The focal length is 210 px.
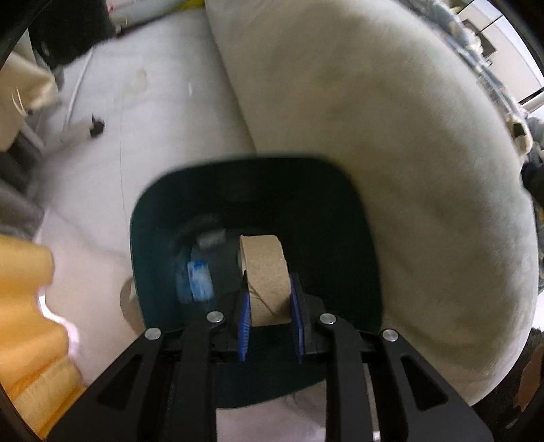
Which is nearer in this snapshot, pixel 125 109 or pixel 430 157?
pixel 430 157

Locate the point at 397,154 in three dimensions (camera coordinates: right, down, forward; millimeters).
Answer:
(100, -55, 135)

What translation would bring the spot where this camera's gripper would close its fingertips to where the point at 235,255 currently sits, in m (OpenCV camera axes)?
(-0.071, 0.025, 0.283)

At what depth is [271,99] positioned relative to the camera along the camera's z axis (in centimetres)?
27.4

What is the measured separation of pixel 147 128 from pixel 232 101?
0.798 ft

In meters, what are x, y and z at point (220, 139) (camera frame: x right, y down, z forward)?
(-0.122, -0.211, 0.471)

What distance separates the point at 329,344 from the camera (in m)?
0.07

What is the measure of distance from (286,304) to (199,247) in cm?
33.1

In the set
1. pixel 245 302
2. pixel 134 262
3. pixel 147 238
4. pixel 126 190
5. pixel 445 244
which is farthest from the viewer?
pixel 126 190

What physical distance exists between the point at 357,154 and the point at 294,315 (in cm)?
15.1

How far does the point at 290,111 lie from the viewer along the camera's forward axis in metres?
0.24

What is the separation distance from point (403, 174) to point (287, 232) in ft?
0.74

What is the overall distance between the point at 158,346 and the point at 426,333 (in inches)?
7.88

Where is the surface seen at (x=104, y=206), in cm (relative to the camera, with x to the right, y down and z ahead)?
(-38.4, -4.4, 37.0)

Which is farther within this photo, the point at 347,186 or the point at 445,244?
the point at 347,186

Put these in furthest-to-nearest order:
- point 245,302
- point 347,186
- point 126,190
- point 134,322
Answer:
point 126,190
point 134,322
point 347,186
point 245,302

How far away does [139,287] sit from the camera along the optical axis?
0.14 metres

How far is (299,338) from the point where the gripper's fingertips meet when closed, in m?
0.06

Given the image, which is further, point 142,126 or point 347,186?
point 142,126

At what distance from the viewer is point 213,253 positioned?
40.5cm

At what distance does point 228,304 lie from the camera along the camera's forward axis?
9.2 centimetres

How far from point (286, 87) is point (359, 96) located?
0.12 m

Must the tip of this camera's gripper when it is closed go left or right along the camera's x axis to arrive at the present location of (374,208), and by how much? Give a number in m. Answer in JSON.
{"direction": "right", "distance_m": 0.094}

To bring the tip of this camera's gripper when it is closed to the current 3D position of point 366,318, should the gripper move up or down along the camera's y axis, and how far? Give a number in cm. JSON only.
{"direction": "down", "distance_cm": 6.5}

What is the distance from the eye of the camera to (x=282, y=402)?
1.042 feet

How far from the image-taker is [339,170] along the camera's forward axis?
193 millimetres

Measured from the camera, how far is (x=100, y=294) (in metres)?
0.34
